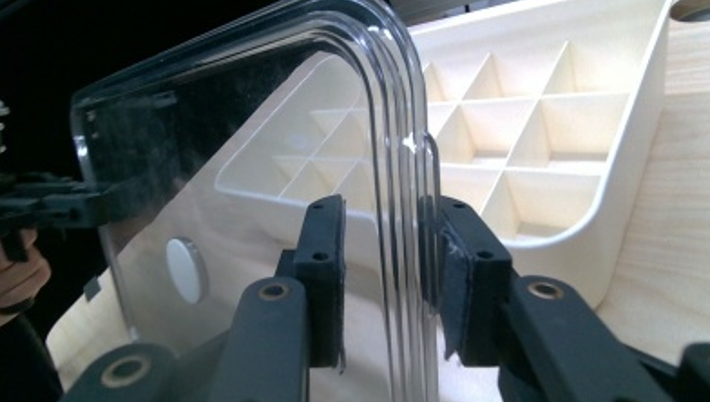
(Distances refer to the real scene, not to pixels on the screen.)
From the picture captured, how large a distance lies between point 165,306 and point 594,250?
0.858 feet

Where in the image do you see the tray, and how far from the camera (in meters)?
[600, 232], 0.159 meters

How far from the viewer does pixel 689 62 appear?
273mm

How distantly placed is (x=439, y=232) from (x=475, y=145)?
229 mm

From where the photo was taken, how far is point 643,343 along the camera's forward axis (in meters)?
0.176

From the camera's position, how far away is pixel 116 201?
28.0cm

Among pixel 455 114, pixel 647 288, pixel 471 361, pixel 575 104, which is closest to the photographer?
pixel 471 361

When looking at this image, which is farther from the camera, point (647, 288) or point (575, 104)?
point (575, 104)

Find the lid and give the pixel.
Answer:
(267, 169)

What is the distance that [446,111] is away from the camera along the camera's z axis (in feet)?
0.966

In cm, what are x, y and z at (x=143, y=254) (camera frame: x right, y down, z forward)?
(-14.9, 3.8, 27.3)

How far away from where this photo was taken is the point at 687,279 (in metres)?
0.185

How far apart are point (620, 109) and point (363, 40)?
0.652ft

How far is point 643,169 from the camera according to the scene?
0.228 meters

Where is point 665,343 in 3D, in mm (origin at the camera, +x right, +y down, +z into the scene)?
(136, 63, 172)

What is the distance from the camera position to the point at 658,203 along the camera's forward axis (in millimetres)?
216

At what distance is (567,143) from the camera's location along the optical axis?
26.0cm

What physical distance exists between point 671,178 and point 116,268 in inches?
14.92

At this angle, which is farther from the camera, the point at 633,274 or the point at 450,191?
the point at 450,191
